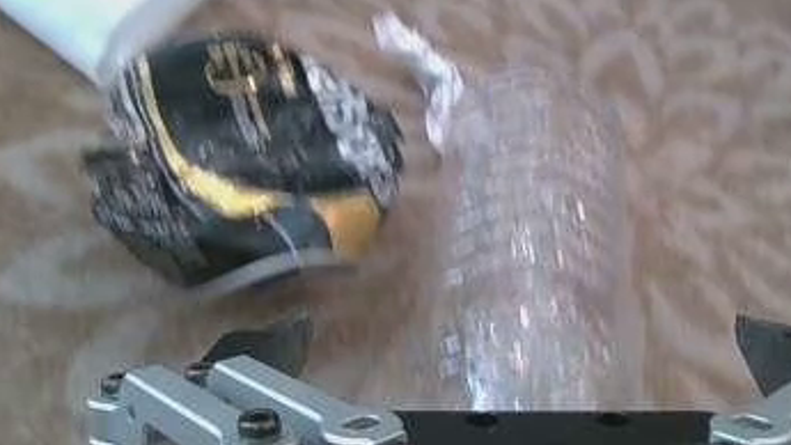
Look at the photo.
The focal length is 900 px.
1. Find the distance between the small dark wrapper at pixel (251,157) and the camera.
268 millimeters
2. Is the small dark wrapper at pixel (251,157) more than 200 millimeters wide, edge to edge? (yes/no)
No
